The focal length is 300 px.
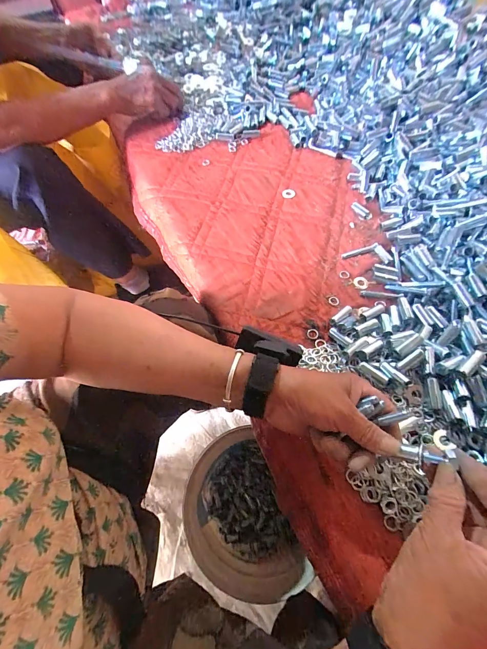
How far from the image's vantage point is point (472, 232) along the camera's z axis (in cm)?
41.2

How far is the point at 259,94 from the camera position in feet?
2.041

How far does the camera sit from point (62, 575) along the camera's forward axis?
248mm

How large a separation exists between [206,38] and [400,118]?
1.614ft

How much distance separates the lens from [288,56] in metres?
0.683

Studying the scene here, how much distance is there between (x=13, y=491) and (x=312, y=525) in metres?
0.273

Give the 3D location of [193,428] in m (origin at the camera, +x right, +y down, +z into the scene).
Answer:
(-0.134, 0.279, 0.796)

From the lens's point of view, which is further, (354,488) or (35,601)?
(354,488)

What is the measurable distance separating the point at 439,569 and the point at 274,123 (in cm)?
69.8

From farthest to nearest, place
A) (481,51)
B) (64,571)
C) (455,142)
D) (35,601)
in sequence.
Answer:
(481,51)
(455,142)
(64,571)
(35,601)

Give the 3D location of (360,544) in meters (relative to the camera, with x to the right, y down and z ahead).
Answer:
(0.113, 0.212, 0.286)

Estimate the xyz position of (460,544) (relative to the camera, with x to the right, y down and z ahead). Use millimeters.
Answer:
(146, 148, 200)

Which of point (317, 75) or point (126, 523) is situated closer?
point (126, 523)

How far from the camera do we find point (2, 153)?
1.640 ft

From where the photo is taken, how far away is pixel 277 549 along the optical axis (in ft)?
1.933

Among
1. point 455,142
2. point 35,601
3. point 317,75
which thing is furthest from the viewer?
point 317,75

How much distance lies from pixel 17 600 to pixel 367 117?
76.4 centimetres

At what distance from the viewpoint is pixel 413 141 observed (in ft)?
1.666

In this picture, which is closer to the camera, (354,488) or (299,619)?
(354,488)

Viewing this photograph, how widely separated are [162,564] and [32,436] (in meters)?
0.579

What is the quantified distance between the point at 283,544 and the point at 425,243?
60.7 cm

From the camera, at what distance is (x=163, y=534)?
2.227ft

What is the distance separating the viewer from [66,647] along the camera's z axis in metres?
0.227
